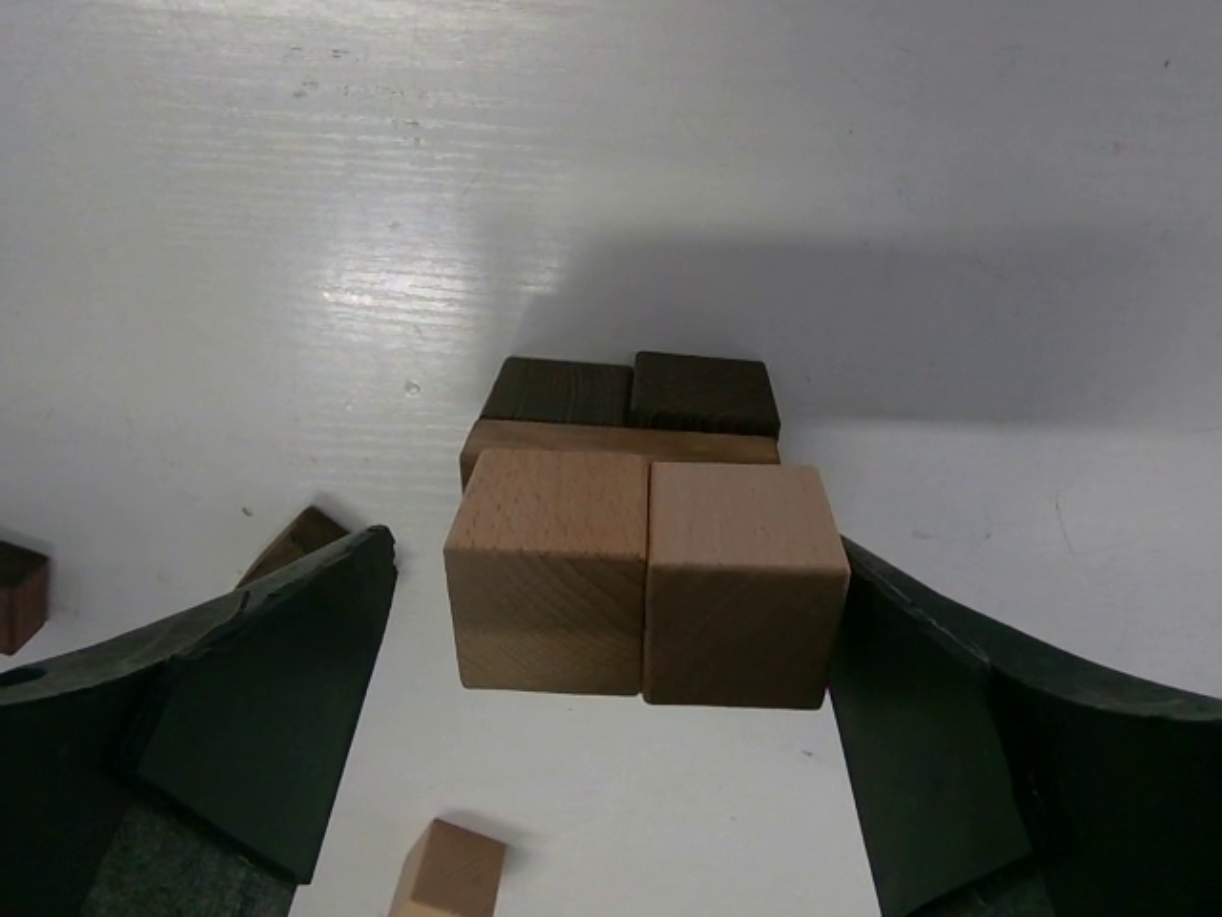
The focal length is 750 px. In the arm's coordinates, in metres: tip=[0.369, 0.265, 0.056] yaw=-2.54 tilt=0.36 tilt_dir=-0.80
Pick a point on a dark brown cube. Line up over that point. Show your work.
Dark brown cube: at (23, 568)
Spot straight below the gripper: (599, 547)
Error right in the image ≈ -0.166 m
Error up in the image ≈ -0.040 m
Image right, in the arm's axes = (cos(yaw), sin(yaw)) = (cos(-2.54), sin(-2.54)) = (-0.824, -0.566)
Image up, in the arm's axes = (-sin(yaw), cos(yaw)) = (0.566, -0.824)
Move = error right × image right + error up × image up = -0.166 × (-0.824, -0.566) + (-0.040) × (0.566, -0.824) = (0.114, 0.127) m
Target = tip + move = (0.369, 0.265) + (0.114, 0.127) = (0.483, 0.392) m
Length of the move = √(0.114² + 0.127²) = 0.171 m
Lined up to begin with (within 0.02 m)? 0.171 ≥ 0.02, so no
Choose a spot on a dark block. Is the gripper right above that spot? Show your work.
Dark block: at (680, 392)
Spot straight below the gripper: (599, 547)
Error right in the image ≈ 0.016 m
Error up in the image ≈ 0.024 m
Image right, in the arm's axes = (cos(yaw), sin(yaw)) = (cos(-2.54), sin(-2.54)) = (-0.824, -0.566)
Image up, in the arm's axes = (-sin(yaw), cos(yaw)) = (0.566, -0.824)
Move = error right × image right + error up × image up = 0.016 × (-0.824, -0.566) + 0.024 × (0.566, -0.824) = (0.000, -0.029) m
Target = tip + move = (0.369, 0.265) + (0.000, -0.029) = (0.369, 0.236) m
Length of the move = √(0.000² + (-0.029)²) = 0.029 m
Lined up (within 0.02 m)? 0.029 ≥ 0.02, so no
